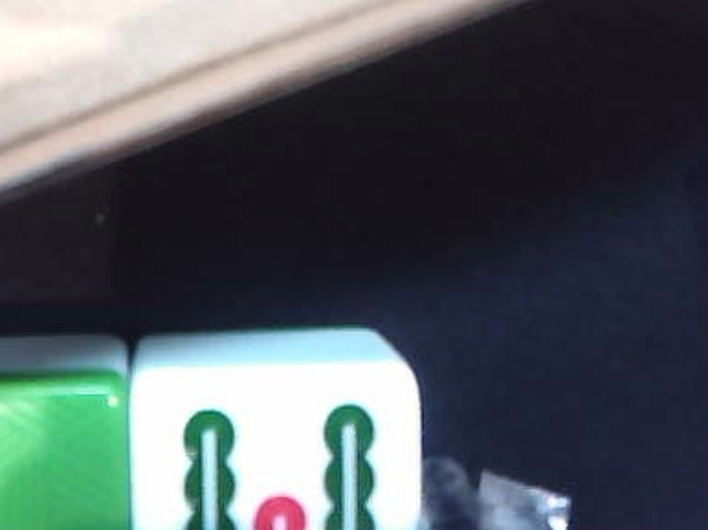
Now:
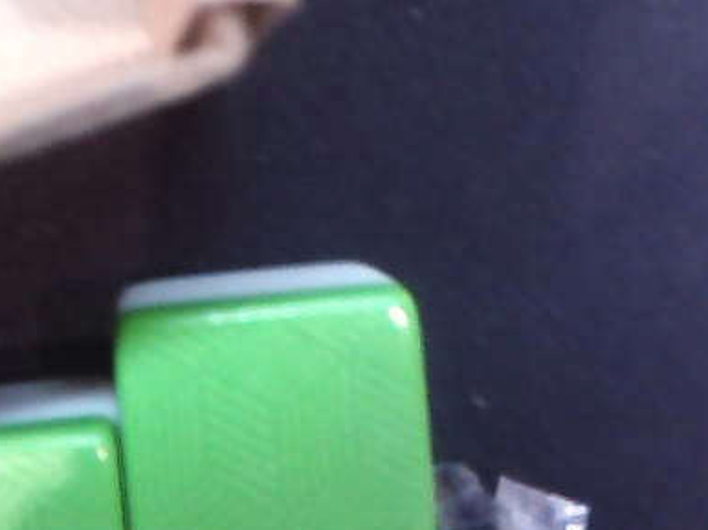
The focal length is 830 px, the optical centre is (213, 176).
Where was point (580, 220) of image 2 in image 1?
out of view
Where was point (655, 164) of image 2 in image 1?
out of view
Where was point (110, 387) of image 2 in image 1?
on the gripper
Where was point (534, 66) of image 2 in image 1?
out of view
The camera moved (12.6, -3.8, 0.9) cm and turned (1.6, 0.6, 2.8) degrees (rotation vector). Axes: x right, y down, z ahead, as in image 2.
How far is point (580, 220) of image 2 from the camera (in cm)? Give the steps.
In image 1: out of view, so can't triangulate
Estimated depth ≈ 11.1 cm
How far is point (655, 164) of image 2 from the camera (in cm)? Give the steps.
In image 1: out of view, so can't triangulate
Estimated depth ≈ 11.1 cm
